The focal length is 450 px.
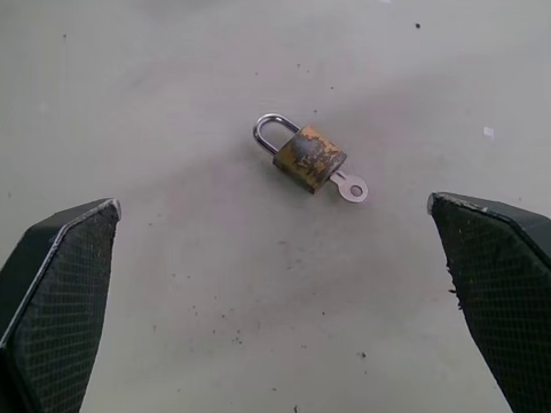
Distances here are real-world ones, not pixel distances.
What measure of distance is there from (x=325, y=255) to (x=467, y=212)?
0.324ft

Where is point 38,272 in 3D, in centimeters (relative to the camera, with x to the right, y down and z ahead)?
(-3.4, 1.0, 6.2)

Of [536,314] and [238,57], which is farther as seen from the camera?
[238,57]

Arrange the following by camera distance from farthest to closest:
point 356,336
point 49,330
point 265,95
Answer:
point 265,95 → point 356,336 → point 49,330

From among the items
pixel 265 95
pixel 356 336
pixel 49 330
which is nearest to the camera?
pixel 49 330

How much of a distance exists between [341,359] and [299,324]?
0.064 feet

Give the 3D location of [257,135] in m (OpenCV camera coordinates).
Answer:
(-0.008, -0.032, 0.204)

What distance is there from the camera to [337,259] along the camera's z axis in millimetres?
184

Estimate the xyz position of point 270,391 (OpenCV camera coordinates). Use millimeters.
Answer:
(-2, 63, 155)

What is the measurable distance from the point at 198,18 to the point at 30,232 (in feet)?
0.629

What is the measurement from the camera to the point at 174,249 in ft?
0.583

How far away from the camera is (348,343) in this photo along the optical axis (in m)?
0.164

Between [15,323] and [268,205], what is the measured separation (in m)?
0.142

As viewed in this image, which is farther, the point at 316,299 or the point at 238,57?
the point at 238,57

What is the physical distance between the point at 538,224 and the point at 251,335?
4.45 inches

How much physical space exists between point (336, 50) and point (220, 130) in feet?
0.258

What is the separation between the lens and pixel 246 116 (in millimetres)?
210

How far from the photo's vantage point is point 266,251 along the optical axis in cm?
18.4

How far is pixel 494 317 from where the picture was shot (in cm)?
8.2

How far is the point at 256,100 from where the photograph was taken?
0.215 metres

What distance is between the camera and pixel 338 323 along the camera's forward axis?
0.170 m

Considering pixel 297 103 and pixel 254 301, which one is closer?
pixel 254 301

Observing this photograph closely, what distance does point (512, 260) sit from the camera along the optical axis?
7.5 cm
